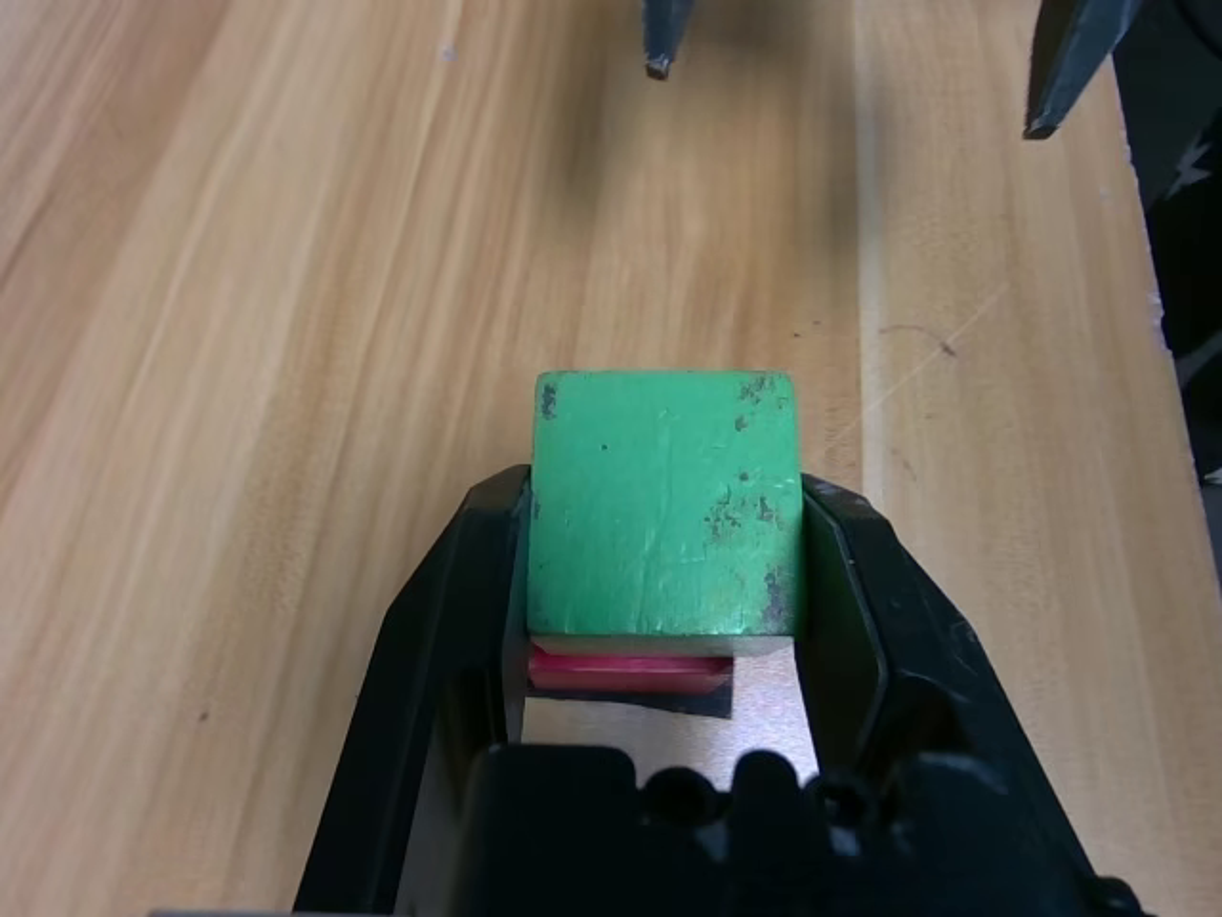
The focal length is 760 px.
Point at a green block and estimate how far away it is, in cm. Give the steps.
Position in the image: (669, 472)
Edge pixels: (533, 513), (800, 513)
Span in the image = 800 - 533 = 267 px
Real span: about 3.8 cm
Distance = focal length * real span / span in the image = 760 * 3.8 / 267 = 10.8 cm
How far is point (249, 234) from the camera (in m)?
0.229
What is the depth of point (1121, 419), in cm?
21.1
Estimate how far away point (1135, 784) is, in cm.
17.3
